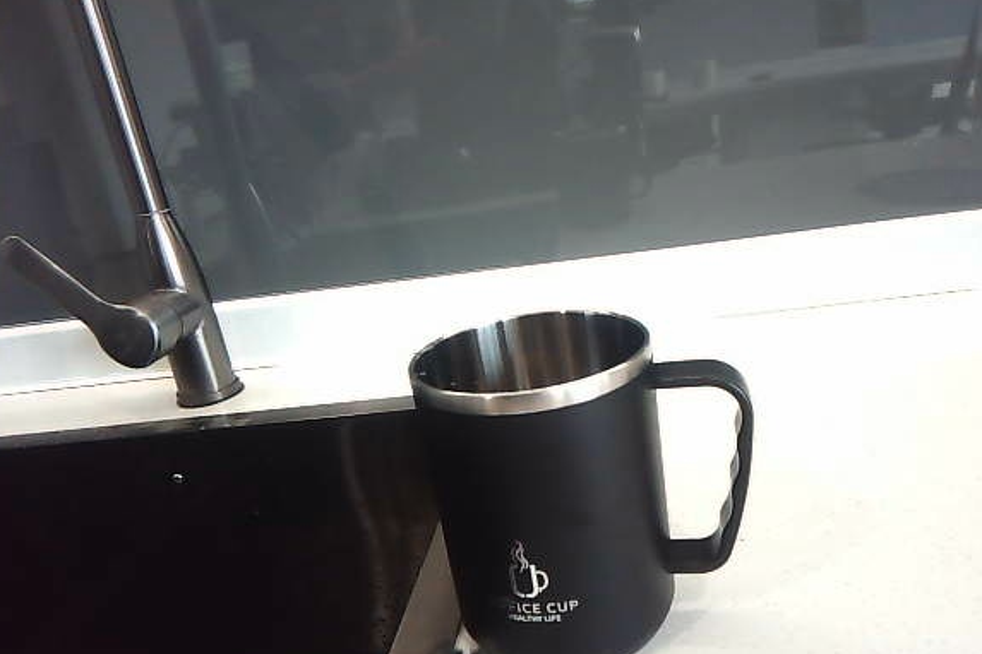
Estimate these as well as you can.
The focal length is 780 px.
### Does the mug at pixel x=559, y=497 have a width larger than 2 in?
Yes.

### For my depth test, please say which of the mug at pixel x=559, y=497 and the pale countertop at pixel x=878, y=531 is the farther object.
pale countertop

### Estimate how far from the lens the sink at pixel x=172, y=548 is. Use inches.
22

